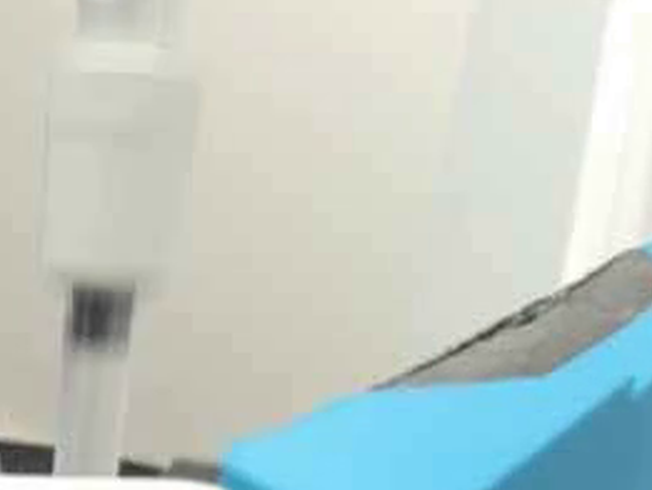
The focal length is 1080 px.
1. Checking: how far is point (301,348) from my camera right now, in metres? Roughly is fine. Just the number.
1.14
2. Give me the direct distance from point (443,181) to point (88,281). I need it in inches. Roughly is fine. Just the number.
12
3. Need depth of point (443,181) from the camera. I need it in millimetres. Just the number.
561
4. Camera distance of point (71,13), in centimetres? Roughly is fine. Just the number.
114
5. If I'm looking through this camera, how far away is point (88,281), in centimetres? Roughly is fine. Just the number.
29
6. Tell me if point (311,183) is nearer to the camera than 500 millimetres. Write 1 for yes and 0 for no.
0
